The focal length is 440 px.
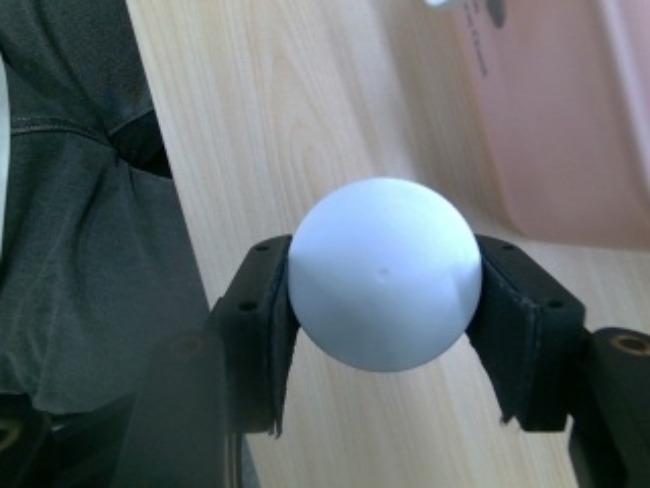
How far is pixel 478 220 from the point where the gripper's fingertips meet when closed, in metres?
0.12

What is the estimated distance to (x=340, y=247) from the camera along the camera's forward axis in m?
0.09

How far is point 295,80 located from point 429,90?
0.225ft

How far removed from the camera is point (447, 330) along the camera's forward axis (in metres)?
0.09

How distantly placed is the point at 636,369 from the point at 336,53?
204 millimetres

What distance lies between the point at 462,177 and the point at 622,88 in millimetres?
128

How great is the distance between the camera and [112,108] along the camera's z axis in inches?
14.00

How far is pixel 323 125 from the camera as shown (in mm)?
226

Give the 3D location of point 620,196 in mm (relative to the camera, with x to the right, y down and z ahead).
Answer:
(71, -11, 102)

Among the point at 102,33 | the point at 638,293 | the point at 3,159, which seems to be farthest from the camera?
the point at 102,33

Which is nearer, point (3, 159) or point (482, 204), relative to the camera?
point (482, 204)

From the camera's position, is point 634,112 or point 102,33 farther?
point 102,33

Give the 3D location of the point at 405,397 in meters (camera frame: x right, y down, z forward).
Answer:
(0.041, 0.078, 0.224)

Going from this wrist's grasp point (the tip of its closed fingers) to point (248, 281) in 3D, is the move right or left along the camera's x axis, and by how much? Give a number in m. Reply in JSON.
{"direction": "left", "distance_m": 0.027}

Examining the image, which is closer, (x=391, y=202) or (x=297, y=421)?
(x=391, y=202)

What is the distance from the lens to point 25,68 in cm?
31.9

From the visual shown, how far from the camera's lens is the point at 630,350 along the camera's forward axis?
65 mm

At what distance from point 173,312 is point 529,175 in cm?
23.1

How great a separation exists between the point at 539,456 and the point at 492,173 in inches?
5.65

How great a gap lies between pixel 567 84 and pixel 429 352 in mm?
82

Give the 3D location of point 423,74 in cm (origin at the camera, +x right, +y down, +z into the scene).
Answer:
(5.0, -8.5, 21.9)

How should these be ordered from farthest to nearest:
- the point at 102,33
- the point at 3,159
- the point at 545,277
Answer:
1. the point at 102,33
2. the point at 3,159
3. the point at 545,277

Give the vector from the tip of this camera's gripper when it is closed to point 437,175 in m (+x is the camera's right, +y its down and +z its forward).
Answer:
(0.044, -0.041, 0.108)

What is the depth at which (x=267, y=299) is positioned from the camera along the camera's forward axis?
0.08 metres

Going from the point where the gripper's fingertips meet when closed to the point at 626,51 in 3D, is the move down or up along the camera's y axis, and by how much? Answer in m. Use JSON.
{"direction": "up", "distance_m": 0.046}

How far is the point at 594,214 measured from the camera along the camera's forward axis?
122 mm

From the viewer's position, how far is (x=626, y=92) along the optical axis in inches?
3.51
